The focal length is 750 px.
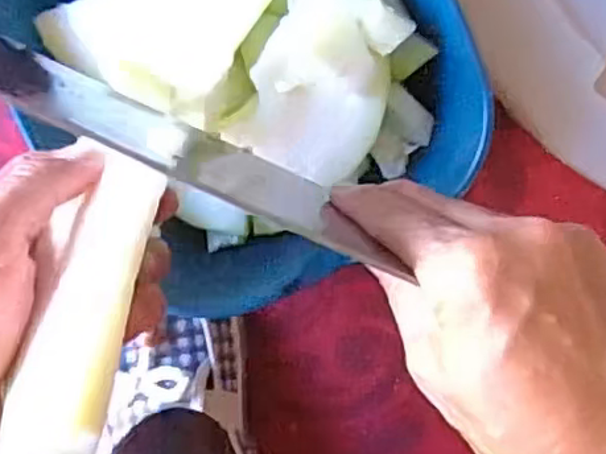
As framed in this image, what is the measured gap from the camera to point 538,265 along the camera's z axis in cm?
22.3

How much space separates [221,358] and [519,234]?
0.247 meters

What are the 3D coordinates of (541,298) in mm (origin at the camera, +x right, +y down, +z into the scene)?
(72, 22, 222)

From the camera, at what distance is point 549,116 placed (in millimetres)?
415

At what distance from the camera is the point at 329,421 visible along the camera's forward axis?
504mm

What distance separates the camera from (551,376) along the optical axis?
219 millimetres

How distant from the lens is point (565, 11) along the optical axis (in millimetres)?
406

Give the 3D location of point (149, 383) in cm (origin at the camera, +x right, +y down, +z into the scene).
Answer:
(-8.0, 8.2, 41.8)

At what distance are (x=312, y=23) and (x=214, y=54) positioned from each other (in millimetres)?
51

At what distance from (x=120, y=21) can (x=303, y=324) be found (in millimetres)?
226

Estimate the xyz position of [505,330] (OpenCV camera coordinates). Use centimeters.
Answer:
(6.0, 3.1, 22.0)

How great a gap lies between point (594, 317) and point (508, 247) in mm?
35

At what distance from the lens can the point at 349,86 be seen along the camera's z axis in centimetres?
38.2

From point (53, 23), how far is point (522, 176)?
275 millimetres

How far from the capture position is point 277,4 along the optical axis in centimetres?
37.1

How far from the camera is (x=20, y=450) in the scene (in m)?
0.254

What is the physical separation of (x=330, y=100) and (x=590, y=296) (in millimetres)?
195

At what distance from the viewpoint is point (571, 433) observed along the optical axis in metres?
0.218
